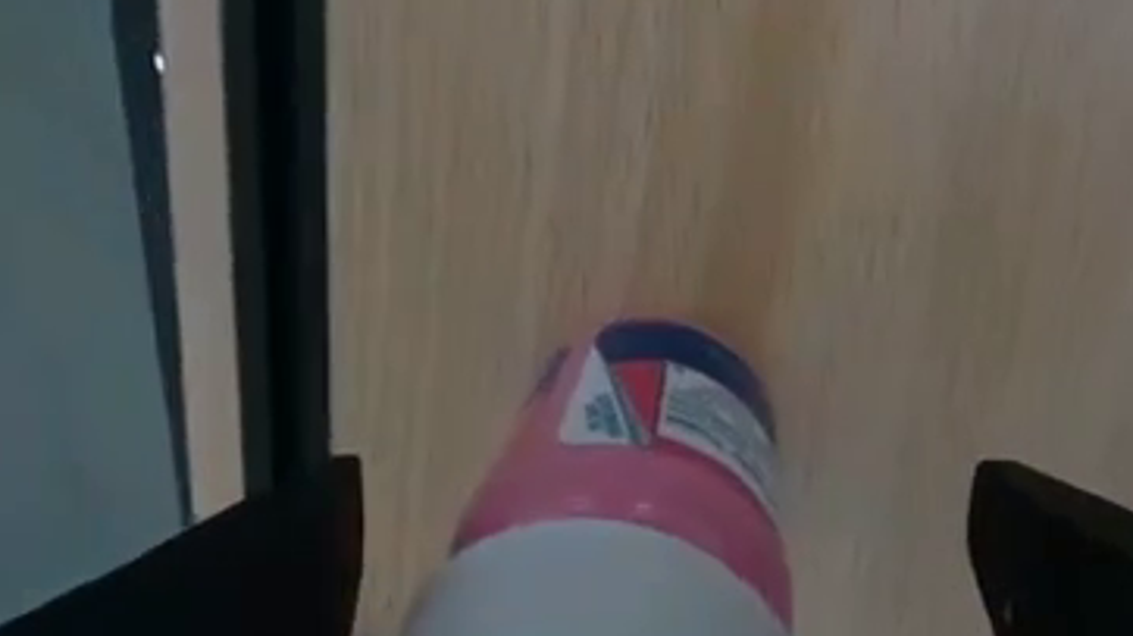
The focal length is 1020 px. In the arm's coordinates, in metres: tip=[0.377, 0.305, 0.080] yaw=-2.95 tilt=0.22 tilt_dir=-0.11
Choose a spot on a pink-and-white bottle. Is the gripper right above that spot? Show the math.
Pink-and-white bottle: pixel (608, 584)
Spot straight below the gripper: (692, 513)
Gap right in the image ≈ -0.002 m
Gap up in the image ≈ 0.010 m, ignoring height (the point only appears below the landing spot because of the viewpoint)
Image right, in the arm's axes = (cos(yaw), sin(yaw)) = (cos(-2.95), sin(-2.95)) = (-0.982, -0.190)
Image up, in the arm's axes = (-sin(yaw), cos(yaw)) = (0.190, -0.982)
Move = gap right × image right + gap up × image up = -0.002 × (-0.982, -0.190) + 0.010 × (0.190, -0.982) = (0.004, -0.009) m
Goal = tip + move = (0.377, 0.305) + (0.004, -0.009) = (0.381, 0.296) m
Distance to move = √(0.004² + (-0.009)²) = 0.010 m
Lined up (within 0.02 m)? 0.010 < 0.02, so yes
